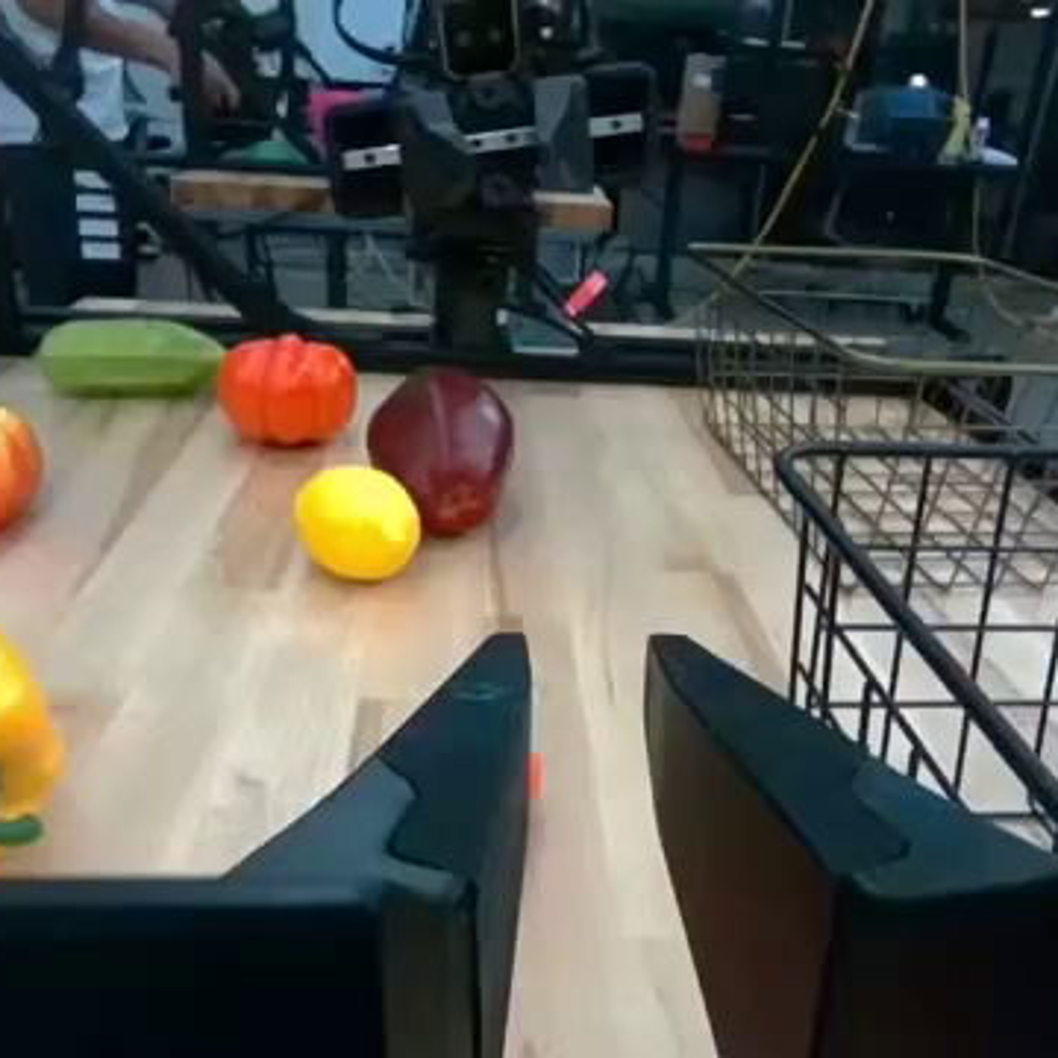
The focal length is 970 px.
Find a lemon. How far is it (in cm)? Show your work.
Pixel: (357, 512)
Endpoints: (298, 523), (418, 523)
Size in the image = 418 - 298 = 120 px
Physical size ~ 5.5 cm
Depth = focal length * physical size / size in the image = 970 * 5.5 / 120 = 44.5 cm
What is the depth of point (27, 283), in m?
0.777
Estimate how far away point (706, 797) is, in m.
0.083
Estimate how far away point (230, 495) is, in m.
0.525
